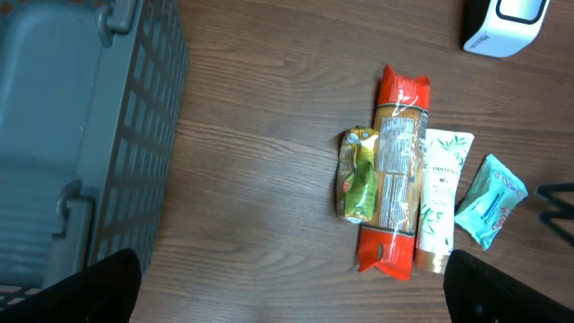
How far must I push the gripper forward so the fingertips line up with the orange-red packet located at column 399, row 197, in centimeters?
27.4

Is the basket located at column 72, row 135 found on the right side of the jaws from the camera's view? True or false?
false

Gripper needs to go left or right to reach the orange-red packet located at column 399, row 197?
right

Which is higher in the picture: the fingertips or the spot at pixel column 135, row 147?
the spot at pixel column 135, row 147

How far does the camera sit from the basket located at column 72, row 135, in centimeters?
39.1

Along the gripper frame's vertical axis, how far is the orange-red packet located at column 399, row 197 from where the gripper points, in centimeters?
15.2 down

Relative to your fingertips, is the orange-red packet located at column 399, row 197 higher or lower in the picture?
higher

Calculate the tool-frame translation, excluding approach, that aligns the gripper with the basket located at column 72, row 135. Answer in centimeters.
29.3 left / 6.7 down

